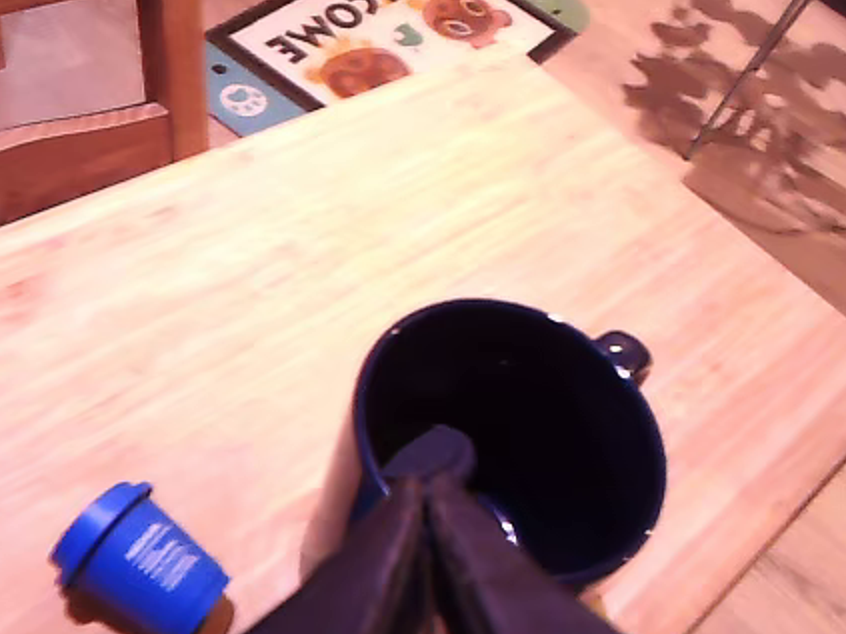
real length of the cup at (x=123, y=555) ... 4.5 centimeters
range to the cup at (x=123, y=555) ... 24.9 centimeters
